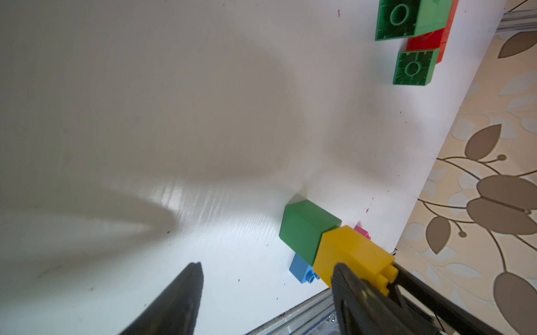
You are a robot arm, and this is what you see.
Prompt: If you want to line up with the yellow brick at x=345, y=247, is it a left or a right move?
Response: Right

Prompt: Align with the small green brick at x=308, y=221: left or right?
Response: Right

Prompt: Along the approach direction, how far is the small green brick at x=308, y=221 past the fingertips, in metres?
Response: 0.052 metres

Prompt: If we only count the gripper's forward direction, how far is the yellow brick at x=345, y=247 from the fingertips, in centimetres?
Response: 3.1 centimetres

